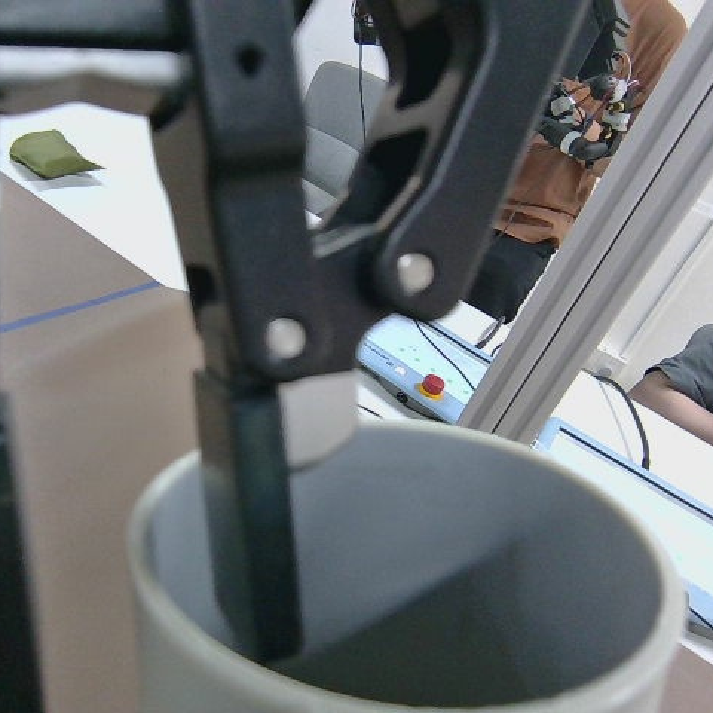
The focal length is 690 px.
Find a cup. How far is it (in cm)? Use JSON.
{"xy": [471, 580], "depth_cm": 15.1}
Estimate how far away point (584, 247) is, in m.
0.50
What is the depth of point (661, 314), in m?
2.28
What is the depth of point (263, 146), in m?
0.08
